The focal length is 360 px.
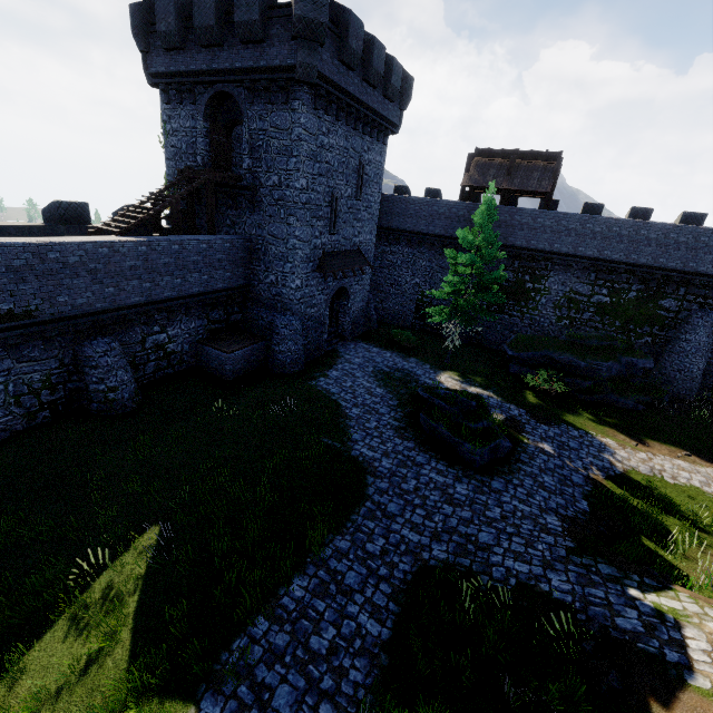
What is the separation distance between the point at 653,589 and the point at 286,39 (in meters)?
22.2

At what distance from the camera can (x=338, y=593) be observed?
875cm

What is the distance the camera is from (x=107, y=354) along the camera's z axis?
14156mm

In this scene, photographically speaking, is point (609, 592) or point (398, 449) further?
point (398, 449)

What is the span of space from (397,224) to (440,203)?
380 centimetres

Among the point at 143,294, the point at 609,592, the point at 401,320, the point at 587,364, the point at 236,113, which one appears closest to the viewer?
the point at 609,592

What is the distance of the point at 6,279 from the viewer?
36.3 feet

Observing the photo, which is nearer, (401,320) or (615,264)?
(615,264)

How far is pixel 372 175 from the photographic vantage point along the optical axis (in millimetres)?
23438

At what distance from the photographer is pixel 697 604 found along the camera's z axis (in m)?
7.57

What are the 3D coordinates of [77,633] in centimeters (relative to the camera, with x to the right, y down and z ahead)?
(-607, 602, 775)

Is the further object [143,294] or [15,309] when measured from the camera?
[143,294]

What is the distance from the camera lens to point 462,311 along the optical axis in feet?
70.0

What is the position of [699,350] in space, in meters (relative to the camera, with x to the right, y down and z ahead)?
(21.44, -0.38, 22.31)

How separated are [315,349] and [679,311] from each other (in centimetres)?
2357

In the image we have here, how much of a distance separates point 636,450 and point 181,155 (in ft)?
92.3

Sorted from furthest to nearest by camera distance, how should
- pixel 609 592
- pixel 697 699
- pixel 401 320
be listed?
pixel 401 320
pixel 609 592
pixel 697 699

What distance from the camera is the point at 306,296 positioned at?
67.4ft

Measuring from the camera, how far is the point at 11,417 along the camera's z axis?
12609 millimetres

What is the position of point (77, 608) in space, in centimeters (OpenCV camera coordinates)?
(-622, 562, 794)

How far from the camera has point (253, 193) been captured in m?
18.4

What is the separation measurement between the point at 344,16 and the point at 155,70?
410 inches

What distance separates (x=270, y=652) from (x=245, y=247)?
693 inches
